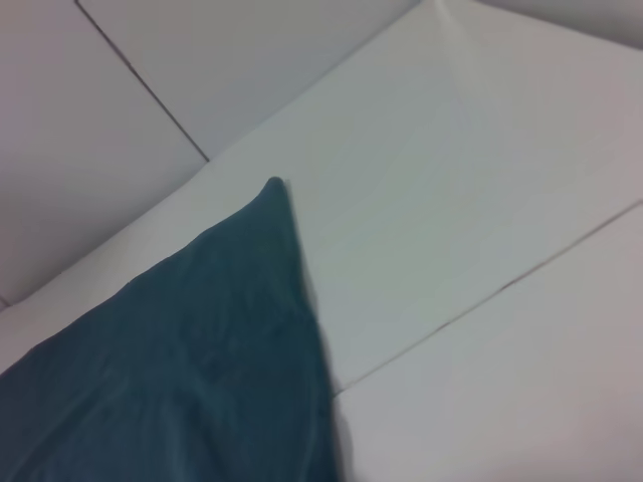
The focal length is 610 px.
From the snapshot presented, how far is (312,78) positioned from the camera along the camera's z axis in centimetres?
87.4

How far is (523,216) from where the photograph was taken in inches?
15.47

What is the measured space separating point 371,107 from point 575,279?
40.6cm

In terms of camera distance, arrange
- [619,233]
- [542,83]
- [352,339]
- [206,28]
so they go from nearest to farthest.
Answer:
[619,233], [352,339], [542,83], [206,28]

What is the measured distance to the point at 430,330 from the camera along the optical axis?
36.6cm

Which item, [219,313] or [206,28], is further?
[206,28]

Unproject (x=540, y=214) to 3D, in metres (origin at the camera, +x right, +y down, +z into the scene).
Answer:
(0.134, -0.018, 0.385)

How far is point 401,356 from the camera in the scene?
0.365 metres

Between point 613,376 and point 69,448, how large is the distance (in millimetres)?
426

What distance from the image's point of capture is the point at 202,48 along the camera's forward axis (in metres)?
0.816

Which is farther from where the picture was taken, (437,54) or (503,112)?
(437,54)

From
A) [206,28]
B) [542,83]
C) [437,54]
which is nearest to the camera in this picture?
[542,83]

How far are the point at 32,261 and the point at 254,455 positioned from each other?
2.277 feet

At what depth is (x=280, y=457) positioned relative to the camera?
35.4 cm

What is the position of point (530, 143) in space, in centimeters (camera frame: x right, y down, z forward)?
(15.0, -7.4, 45.0)

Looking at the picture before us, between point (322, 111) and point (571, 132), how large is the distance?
0.400 meters

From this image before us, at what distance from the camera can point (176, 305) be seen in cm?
59.5

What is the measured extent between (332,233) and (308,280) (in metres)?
0.056

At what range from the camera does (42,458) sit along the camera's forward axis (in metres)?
0.522

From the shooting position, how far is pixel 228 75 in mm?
842

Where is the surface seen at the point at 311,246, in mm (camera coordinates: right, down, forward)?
(-13, 2, 528)

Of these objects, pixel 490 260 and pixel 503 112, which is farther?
pixel 503 112

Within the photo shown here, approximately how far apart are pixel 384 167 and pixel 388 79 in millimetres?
205
